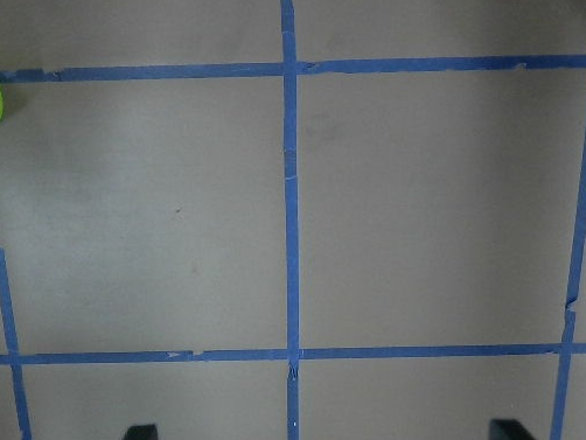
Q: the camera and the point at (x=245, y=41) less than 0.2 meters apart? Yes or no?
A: No
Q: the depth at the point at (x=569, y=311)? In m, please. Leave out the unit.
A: 0.465
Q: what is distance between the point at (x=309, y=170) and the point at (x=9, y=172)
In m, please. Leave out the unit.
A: 0.241
